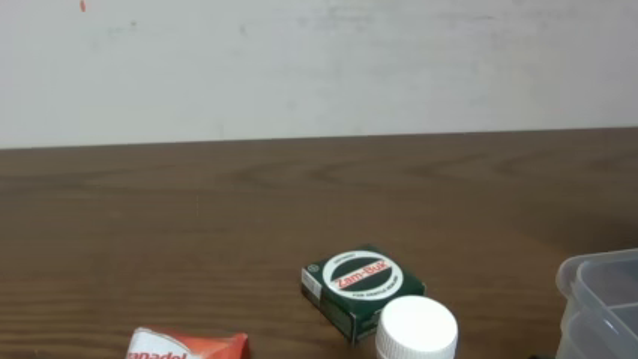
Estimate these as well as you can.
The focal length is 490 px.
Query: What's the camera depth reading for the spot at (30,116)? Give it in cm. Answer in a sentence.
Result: The estimated depth of the spot at (30,116) from the camera is 60.1 cm.
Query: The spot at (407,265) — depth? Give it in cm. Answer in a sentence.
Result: Along the camera's viewing axis, the spot at (407,265) is 40.2 cm out.
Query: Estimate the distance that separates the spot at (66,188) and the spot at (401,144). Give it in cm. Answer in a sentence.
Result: Between the spot at (66,188) and the spot at (401,144), the distance is 39.5 cm.
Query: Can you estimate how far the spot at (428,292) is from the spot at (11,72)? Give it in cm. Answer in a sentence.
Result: The spot at (11,72) and the spot at (428,292) sit about 54.9 cm from each other.
